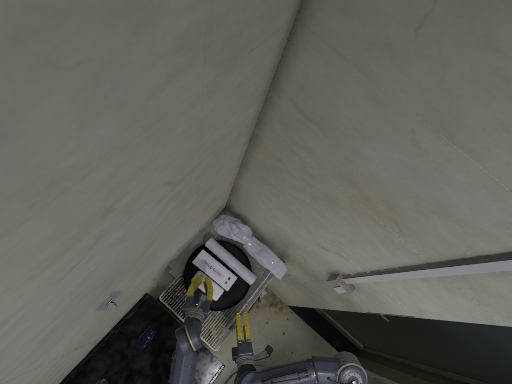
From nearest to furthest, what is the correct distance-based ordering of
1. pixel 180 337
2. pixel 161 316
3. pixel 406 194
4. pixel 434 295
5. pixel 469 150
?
pixel 469 150, pixel 406 194, pixel 434 295, pixel 180 337, pixel 161 316

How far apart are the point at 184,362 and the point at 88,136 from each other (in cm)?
89.2

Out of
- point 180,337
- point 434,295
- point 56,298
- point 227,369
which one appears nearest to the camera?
point 56,298

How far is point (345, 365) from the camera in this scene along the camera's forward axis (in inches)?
36.49

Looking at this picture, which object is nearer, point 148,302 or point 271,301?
point 148,302

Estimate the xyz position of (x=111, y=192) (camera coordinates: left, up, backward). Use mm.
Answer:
(207, -1, -403)

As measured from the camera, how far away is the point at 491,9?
1.070ft

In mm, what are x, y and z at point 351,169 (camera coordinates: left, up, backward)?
(-228, 54, -669)

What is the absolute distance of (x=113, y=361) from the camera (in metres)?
1.34

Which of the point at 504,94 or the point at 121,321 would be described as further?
the point at 121,321

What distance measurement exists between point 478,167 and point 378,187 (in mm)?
207

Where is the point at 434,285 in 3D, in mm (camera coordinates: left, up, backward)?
(-495, -259, -778)

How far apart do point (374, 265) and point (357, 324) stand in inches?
49.81

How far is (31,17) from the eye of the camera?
0.17m

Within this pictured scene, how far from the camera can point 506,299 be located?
63.6cm

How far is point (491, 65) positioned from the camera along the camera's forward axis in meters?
0.36

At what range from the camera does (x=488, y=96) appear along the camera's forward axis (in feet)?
1.27

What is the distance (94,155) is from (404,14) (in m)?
0.44

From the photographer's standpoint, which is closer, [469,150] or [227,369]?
[469,150]

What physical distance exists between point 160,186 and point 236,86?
9.26 inches

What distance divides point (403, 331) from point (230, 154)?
4.621 ft

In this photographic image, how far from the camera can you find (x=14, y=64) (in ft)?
0.59

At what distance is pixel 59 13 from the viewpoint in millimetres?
181
